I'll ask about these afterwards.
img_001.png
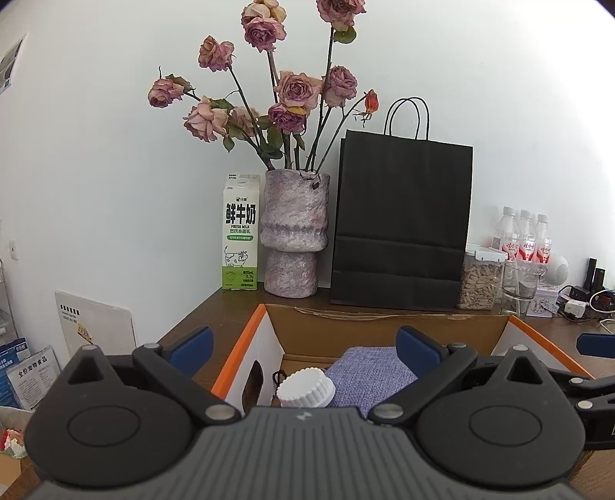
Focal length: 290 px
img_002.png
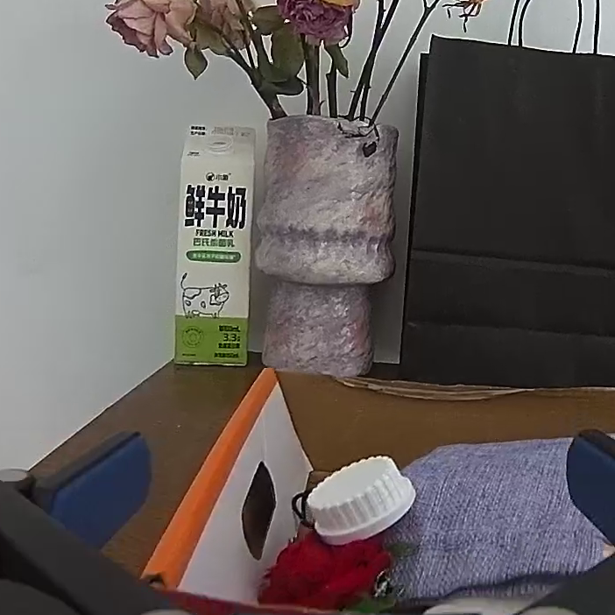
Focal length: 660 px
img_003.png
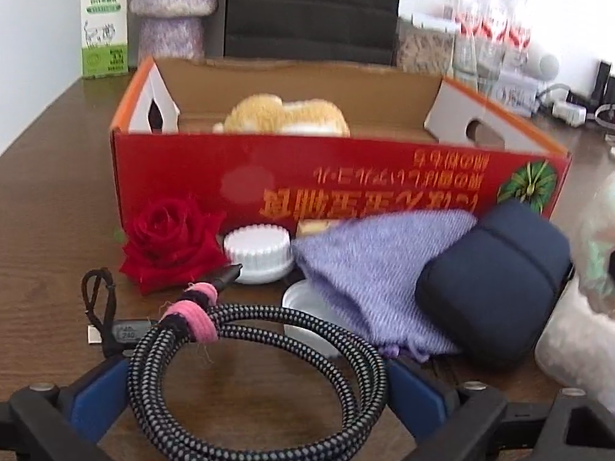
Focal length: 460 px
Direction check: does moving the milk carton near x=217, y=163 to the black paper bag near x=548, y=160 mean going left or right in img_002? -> right
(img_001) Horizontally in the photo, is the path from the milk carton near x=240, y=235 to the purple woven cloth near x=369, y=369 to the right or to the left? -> right
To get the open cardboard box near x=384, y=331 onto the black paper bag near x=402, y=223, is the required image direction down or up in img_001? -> up
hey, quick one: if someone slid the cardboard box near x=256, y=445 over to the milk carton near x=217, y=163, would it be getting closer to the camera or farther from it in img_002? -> farther
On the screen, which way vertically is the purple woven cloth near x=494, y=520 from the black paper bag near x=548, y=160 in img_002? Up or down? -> down
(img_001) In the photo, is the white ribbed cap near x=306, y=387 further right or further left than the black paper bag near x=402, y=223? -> left
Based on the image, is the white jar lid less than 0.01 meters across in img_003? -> Nope
